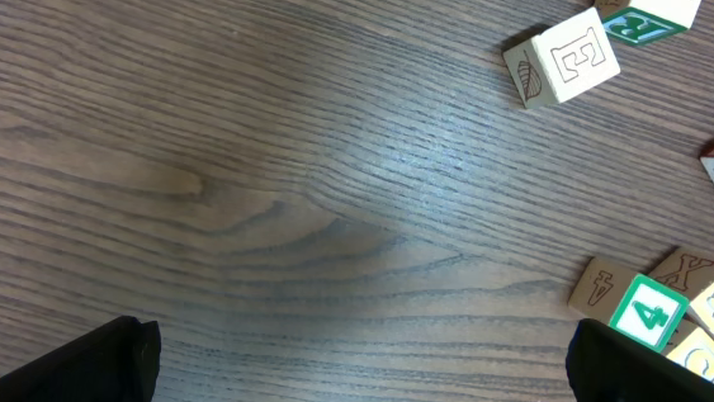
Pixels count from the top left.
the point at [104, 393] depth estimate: 7.9 centimeters
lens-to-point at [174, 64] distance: 18.8 centimeters
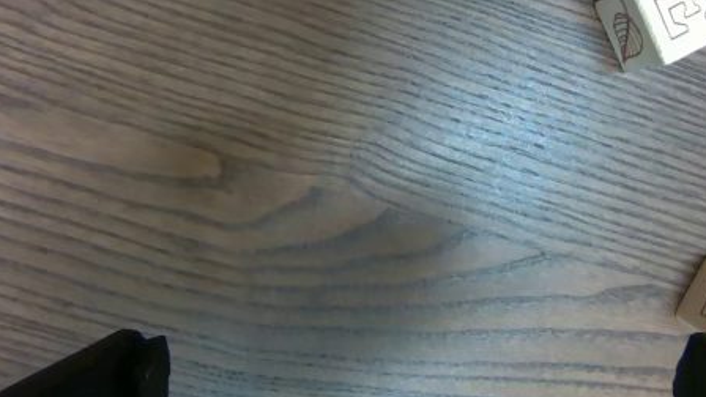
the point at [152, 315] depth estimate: 21.0 centimeters
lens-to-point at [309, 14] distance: 19.3 centimeters
